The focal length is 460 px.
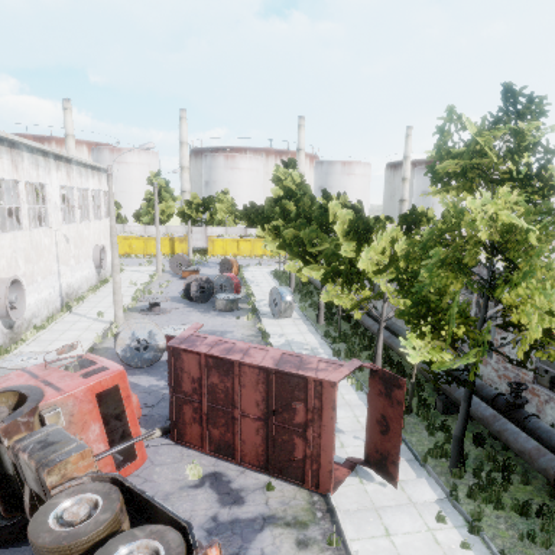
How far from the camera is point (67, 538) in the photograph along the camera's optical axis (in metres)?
6.39

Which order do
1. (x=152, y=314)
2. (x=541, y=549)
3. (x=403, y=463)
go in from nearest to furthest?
(x=541, y=549)
(x=403, y=463)
(x=152, y=314)

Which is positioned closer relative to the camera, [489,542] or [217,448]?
[489,542]

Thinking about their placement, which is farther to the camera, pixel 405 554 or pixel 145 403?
pixel 145 403

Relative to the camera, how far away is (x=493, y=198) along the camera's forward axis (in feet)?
36.3

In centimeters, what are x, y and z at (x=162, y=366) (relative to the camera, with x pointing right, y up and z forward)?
(-507, -407, 2105)

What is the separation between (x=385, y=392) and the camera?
38.3 feet

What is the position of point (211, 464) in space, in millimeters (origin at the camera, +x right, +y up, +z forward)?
(-1823, -5331, 12911)

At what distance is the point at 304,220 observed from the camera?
2713cm

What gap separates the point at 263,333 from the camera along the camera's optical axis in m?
25.3

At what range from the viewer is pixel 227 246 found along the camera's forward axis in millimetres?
64841

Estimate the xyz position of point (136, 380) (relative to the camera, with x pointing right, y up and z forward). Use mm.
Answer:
(-5702, -4318, 19309)

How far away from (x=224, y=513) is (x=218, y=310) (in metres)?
22.0

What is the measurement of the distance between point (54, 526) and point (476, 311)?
711 inches

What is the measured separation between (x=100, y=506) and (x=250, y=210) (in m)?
70.3

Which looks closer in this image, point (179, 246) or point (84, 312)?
point (84, 312)

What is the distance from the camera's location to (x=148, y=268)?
52.8m

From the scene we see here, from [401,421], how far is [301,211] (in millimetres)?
19660

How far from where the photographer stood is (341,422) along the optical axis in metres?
15.4

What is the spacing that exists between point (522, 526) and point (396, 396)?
13.7 feet

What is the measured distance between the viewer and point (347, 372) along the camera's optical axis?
1142cm

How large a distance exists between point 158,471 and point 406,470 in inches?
272

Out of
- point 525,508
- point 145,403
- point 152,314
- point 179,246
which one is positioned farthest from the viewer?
point 179,246
